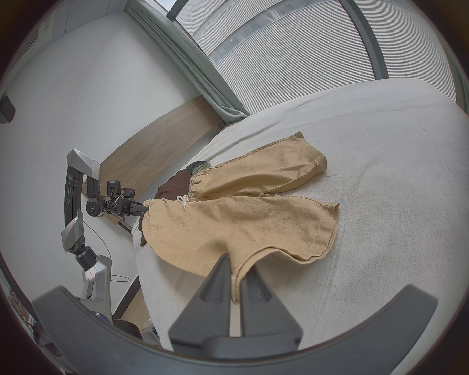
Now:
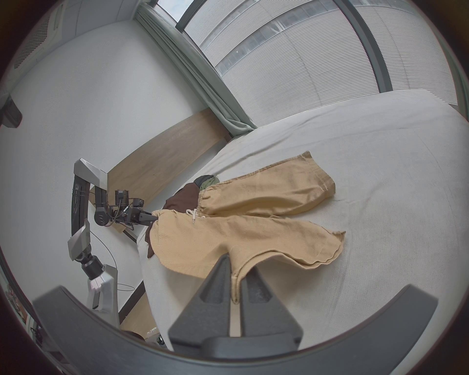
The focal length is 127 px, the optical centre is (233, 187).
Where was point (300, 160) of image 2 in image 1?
[292, 140]
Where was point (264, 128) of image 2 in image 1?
[257, 114]
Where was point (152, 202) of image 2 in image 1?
[145, 192]
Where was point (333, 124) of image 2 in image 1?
[327, 106]
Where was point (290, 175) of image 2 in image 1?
[280, 155]
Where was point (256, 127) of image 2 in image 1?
[249, 113]
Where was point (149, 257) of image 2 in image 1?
[142, 245]
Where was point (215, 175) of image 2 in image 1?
[207, 161]
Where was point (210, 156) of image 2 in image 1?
[204, 144]
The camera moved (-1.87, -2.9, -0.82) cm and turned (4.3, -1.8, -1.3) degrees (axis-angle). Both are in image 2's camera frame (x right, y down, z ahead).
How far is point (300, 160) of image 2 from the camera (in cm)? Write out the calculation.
In image 1: (292, 140)
Lens distortion: too large to triangulate
Estimated depth ≈ 38.3 cm
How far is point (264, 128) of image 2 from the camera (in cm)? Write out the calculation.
In image 1: (257, 114)
Lens distortion: too large to triangulate
Estimated depth ≈ 108.9 cm
